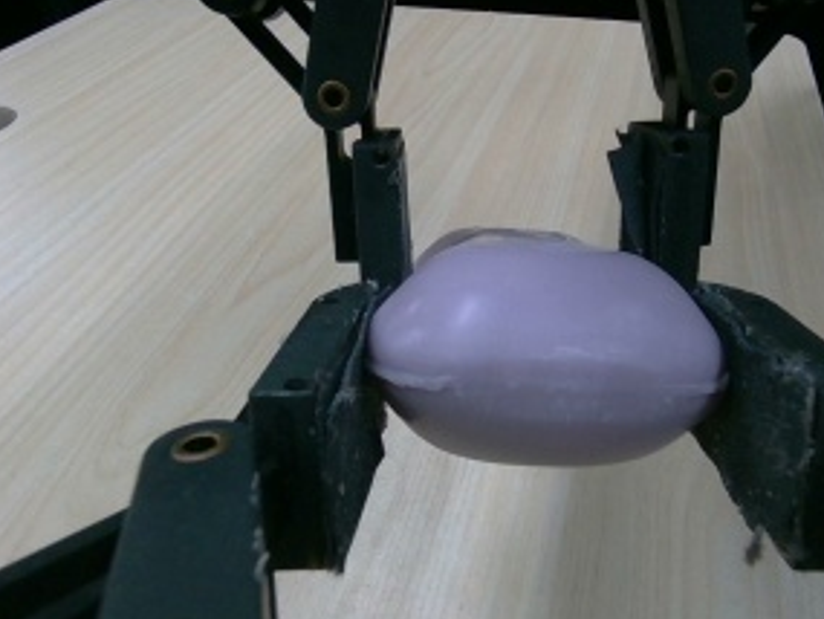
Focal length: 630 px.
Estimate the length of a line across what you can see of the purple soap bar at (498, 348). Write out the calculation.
Actual size ≈ 4.6 cm
Endpoints: (371, 348), (718, 348)
Apparent size = 718 - 371 = 347 px
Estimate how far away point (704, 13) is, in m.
0.103
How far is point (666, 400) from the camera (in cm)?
7.8
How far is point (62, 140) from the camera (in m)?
0.383
